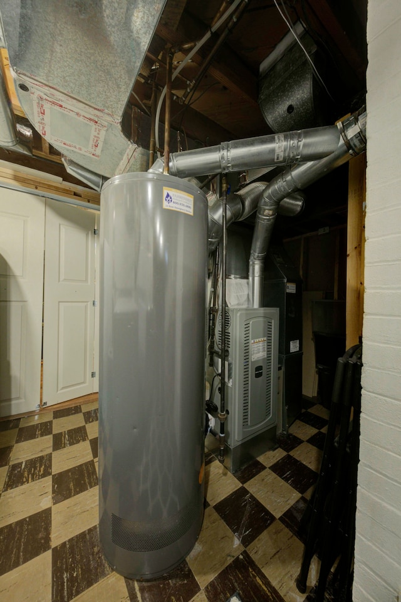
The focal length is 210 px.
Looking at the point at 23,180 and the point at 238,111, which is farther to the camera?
the point at 23,180

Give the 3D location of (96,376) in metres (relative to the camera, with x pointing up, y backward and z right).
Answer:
(-0.92, -2.51, -1.26)

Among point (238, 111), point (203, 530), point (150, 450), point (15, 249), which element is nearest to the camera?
point (150, 450)

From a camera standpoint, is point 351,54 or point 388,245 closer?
point 388,245

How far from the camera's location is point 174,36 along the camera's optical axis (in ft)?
3.51

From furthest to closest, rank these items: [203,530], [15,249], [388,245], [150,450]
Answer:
1. [15,249]
2. [203,530]
3. [150,450]
4. [388,245]

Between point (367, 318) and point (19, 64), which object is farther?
point (19, 64)

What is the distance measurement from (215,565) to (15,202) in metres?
3.11

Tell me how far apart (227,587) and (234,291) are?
1.80 meters

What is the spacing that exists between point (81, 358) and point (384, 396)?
2678 millimetres

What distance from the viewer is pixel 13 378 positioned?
2.07m

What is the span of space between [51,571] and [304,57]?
9.38 feet

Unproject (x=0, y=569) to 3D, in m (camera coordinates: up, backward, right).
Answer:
(-1.22, -0.94, -0.91)

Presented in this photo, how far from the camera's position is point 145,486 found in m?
0.86

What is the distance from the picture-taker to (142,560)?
882mm

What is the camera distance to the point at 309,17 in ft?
3.46

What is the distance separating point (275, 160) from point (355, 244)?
66 cm

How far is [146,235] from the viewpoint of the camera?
0.83 meters

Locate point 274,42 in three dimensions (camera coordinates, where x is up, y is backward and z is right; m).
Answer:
(1.51, -1.21, 0.43)

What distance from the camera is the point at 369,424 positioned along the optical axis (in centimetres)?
69

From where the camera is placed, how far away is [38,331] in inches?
85.7

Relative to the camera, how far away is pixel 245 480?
1.44 metres

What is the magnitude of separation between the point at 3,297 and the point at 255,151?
2517 mm
